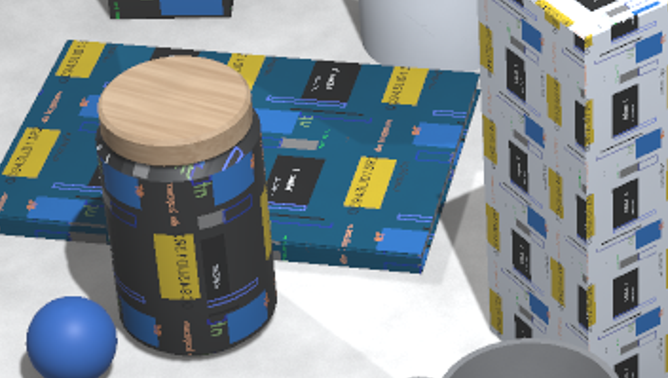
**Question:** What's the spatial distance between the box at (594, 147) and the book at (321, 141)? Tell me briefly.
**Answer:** Just about 0.28 m.

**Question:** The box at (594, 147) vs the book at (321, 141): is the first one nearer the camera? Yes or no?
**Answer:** yes

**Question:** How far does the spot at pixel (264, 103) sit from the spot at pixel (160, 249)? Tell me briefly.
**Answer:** 0.21 m or so.

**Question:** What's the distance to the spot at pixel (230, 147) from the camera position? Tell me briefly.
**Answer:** Its depth is about 1.30 m.

